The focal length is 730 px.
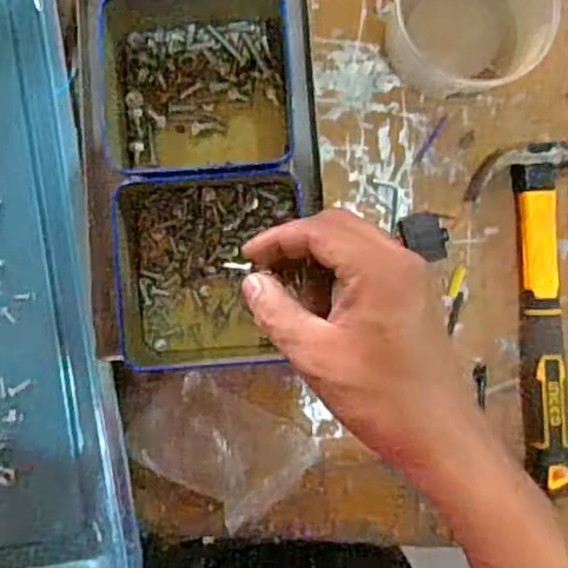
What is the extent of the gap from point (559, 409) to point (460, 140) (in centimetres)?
22.8

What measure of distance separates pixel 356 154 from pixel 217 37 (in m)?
0.17

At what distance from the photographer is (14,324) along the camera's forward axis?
1.995 ft

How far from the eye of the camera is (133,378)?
592 millimetres

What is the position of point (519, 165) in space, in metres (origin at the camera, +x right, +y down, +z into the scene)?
(0.189, -0.097, 0.595)

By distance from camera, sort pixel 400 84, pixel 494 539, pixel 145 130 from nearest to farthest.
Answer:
pixel 494 539, pixel 145 130, pixel 400 84

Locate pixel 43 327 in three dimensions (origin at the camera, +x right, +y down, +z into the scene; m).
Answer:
(-0.202, 0.035, 0.612)

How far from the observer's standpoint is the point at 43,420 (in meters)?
0.62

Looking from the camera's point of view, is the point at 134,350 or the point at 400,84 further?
the point at 400,84

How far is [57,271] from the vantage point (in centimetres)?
60.6

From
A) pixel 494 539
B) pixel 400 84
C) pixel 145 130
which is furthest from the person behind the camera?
pixel 400 84

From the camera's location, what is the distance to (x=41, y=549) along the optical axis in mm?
617

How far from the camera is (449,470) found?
34.7 centimetres

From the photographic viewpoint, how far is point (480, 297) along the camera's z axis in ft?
2.03

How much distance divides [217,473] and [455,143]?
13.18 inches

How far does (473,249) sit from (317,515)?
25.2 cm

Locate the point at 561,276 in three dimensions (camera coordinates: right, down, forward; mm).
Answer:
(227, -8, 616)

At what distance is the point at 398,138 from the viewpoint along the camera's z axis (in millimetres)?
607

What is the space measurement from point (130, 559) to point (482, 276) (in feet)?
1.17

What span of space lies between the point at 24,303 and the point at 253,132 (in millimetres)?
253

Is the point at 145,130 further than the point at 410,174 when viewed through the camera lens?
No

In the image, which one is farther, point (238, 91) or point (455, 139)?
point (455, 139)

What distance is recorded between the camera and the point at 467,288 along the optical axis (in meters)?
0.62
